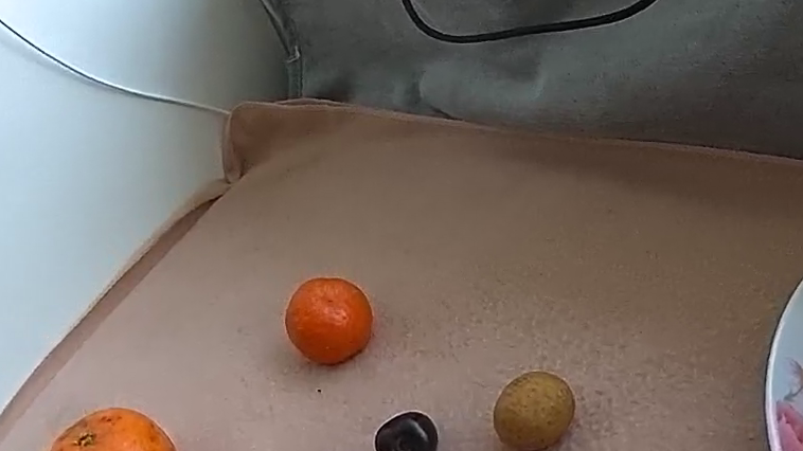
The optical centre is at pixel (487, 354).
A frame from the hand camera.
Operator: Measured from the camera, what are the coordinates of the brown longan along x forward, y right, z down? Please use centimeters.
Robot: (22.5, 1.4, 3.4)
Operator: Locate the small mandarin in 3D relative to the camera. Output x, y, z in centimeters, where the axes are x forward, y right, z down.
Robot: (28.8, -7.4, 0.4)
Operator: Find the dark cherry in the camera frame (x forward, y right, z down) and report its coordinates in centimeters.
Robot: (24.1, -3.3, 4.8)
